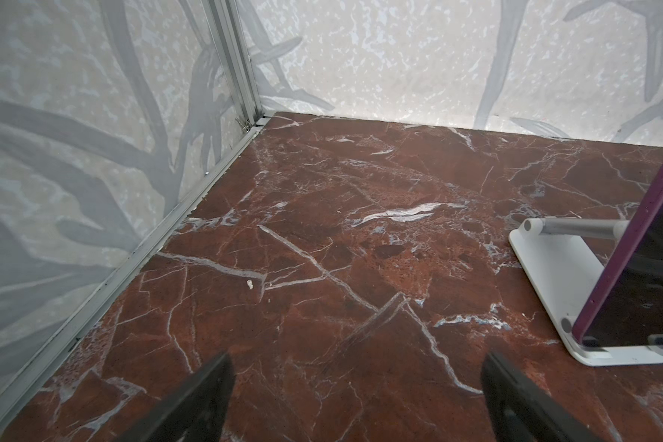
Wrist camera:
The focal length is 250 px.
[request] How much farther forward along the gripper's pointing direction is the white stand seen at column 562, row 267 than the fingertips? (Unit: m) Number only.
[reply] 0.107
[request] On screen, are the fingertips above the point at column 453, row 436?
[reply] yes
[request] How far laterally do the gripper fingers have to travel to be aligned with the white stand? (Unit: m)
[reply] 0.171 right
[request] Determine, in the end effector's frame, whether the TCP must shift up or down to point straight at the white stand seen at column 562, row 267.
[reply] down
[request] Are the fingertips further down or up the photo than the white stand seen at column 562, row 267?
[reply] down
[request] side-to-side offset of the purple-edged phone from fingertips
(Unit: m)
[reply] 0.166 right
